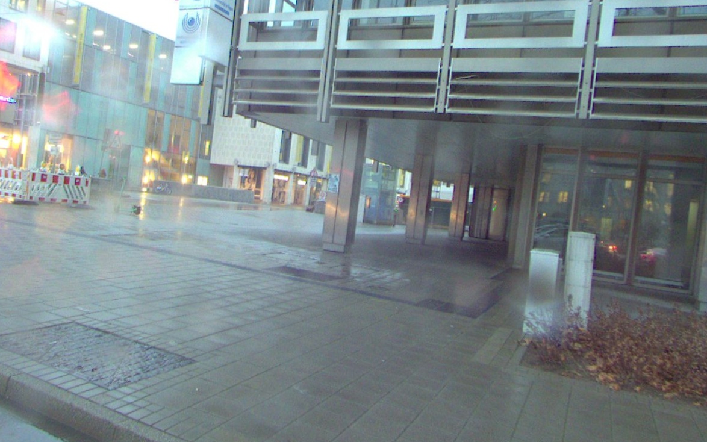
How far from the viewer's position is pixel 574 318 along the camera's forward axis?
22.4ft

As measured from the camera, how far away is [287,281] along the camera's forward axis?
9300mm

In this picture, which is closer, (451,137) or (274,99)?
(274,99)

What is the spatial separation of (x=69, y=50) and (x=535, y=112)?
55934 millimetres

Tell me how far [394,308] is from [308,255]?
5.32 metres

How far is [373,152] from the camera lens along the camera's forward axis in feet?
72.6

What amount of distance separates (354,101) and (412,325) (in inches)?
294

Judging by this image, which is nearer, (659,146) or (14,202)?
(659,146)

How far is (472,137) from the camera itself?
15.3 metres

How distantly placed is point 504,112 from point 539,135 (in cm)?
264

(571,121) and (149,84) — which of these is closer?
(571,121)

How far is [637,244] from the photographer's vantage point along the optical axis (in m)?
14.7

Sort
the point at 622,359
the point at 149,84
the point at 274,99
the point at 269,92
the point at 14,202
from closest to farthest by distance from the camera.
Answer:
1. the point at 622,359
2. the point at 269,92
3. the point at 274,99
4. the point at 14,202
5. the point at 149,84

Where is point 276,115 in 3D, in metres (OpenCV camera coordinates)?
(-1.96, -2.56, 14.82)

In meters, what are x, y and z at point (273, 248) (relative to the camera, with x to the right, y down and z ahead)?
(-1.86, 0.61, 13.57)

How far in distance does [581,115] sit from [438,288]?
447cm

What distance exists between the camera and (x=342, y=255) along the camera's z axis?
46.1ft

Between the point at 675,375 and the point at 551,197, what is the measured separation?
15.6m

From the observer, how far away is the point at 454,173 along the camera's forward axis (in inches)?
1197

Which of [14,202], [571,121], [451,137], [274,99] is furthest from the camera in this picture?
[14,202]

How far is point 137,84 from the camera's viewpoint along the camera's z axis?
64165 mm

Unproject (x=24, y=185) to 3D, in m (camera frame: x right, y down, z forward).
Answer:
(-10.50, -1.06, 17.73)

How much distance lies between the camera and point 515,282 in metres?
12.8
